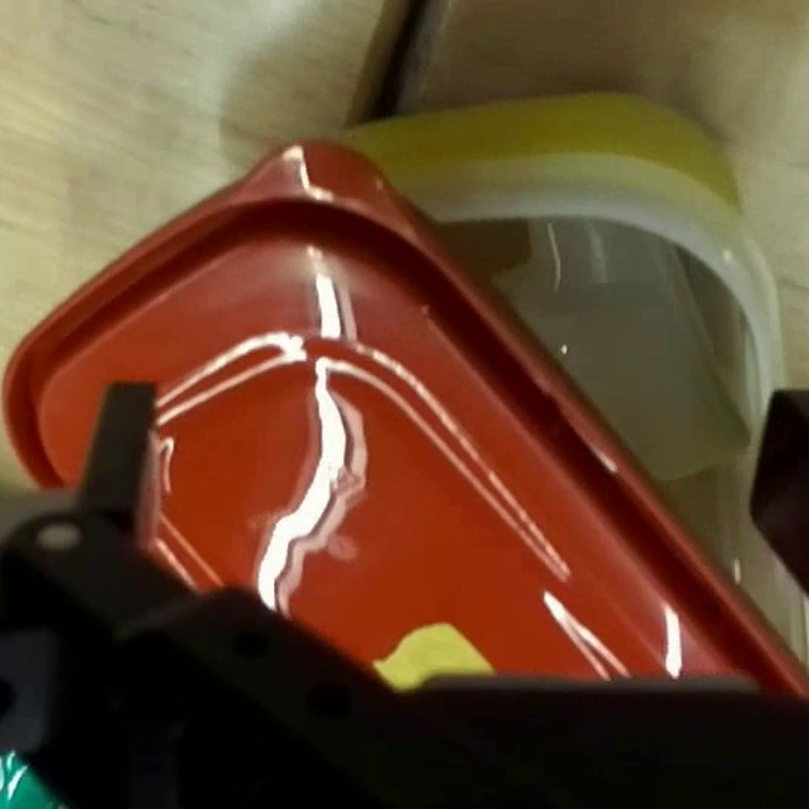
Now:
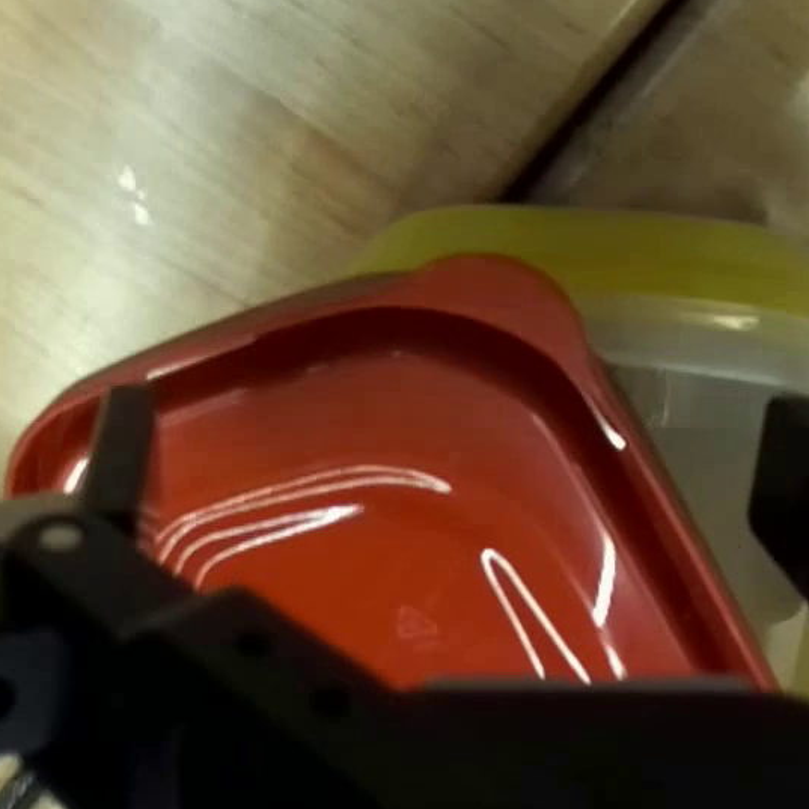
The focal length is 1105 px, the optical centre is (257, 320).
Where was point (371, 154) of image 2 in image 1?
[248, 117]
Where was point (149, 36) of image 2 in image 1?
[52, 66]
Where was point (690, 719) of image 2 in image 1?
on the gripper
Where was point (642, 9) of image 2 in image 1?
out of view
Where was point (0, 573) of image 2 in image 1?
on the gripper
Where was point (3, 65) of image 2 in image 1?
out of view
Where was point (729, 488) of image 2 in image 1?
[607, 331]
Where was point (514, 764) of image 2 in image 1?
on the gripper
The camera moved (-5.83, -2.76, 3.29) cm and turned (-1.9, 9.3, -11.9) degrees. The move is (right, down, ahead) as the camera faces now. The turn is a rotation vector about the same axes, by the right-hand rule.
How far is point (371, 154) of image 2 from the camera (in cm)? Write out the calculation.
Same point in image 1: (248, 117)
Lens distortion: small
Without the rotation = (248, 117) rotated by (1.9, -9.3, 11.9) degrees = (114, 60)
Disparity in x = 114 - 371 = -257 px
Pixels from centre = 114 - 257 = -143 px
Depth = (focal length · move right - pixels from centre · move ahead) / disparity = (1105 · (-5.83) - (-143) · 3.29) / (-257) = (-6442.15 - (-470.47)) / (-257) = -5971.68 / (-257) = 23.2 cm
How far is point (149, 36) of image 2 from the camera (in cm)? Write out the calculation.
Same point in image 1: (52, 66)
Lens distortion: small
Without the rotation = (52, 66) rotated by (1.9, -9.3, 11.9) degrees = (-78, -42)
Disparity in x = -78 - 149 = -227 px
Pixels from centre = -78 - 257 = -335 px
Depth = (focal length · move right - pixels from centre · move ahead) / disparity = (1105 · (-5.83) - (-335) · 3.29) / (-227) = (-6442.15 - (-1102.15)) / (-227) = -5340 / (-227) = 23.5 cm
